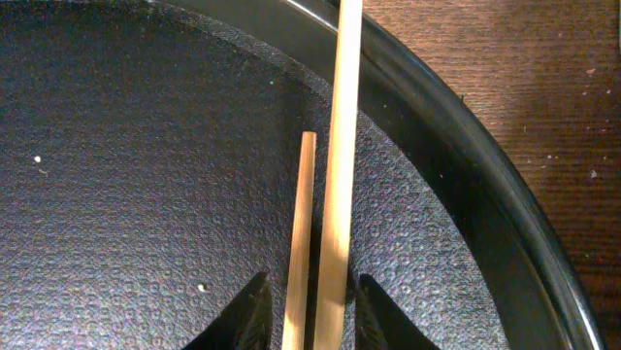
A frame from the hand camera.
> Distance of the spot at (479, 62) from the lens? I need it in cm.
The camera sees the spot at (479, 62) at a depth of 10.5 cm.
> Camera-to-spot at (549, 185) range? I need it in cm.
The estimated depth of the spot at (549, 185) from the camera is 10.2 cm.
> I want to know how far the spot at (278, 262) is from the spot at (549, 185). I need it in cm.
The Euclidean distance from the spot at (278, 262) to the spot at (549, 185) measures 9.2 cm.
> Can you measure the spot at (201, 149) to the spot at (47, 144)? I need it in cm.
The distance of the spot at (201, 149) from the spot at (47, 144) is about 5.6 cm.
> What's the depth of the spot at (278, 262) in this frame? I need it in cm.
The distance between the camera and the spot at (278, 262) comes out to 10.3 cm.
> Depth estimate for the spot at (151, 285), please. I need it in cm.
The spot at (151, 285) sits 10.5 cm from the camera.
> does the spot at (47, 144) exceed 6.4 cm in distance from the camera
Reply YES or NO.
YES.
> Quick check: how far is the spot at (151, 285) from the spot at (479, 62)? I need it in cm.
The real-world distance between the spot at (151, 285) and the spot at (479, 62) is approximately 13.3 cm.
